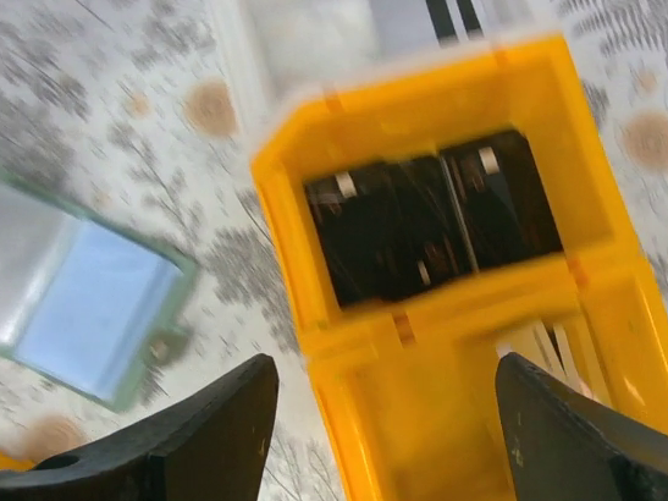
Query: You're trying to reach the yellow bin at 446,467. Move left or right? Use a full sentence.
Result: For alignment with the yellow bin at 446,467, the direction of travel is right.
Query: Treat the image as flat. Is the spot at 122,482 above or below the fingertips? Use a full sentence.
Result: In the image, the spot at 122,482 is below the fingertips.
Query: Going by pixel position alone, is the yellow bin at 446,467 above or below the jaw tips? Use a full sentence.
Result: In the picture, the yellow bin at 446,467 is below the jaw tips.
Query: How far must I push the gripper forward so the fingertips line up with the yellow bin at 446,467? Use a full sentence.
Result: Ignoring sideways offset, the yellow bin at 446,467 is ahead of the fingertips along the gripper's axis by 1.8in.
